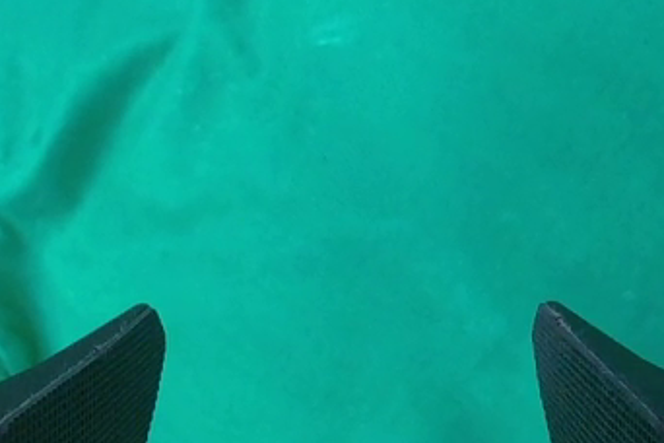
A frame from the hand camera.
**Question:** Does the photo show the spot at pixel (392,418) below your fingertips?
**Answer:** yes

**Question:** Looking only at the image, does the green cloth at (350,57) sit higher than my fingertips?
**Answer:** yes

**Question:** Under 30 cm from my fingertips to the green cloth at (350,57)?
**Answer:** yes

